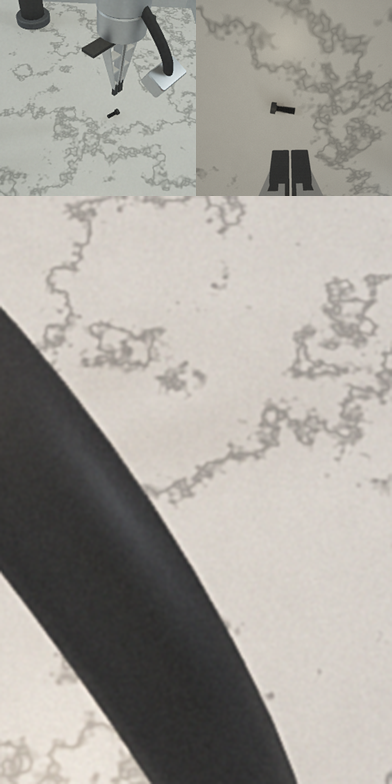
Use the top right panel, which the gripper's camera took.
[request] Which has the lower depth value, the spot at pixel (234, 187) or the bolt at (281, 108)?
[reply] The bolt at (281, 108) is in front.
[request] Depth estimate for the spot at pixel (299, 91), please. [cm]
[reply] Depth: 17.1 cm.
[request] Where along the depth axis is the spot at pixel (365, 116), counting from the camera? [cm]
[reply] About 18.6 cm.
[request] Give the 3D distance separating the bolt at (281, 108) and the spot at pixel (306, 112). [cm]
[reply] They're about 2.9 cm apart.
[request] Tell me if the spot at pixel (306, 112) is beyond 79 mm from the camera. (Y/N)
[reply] Y
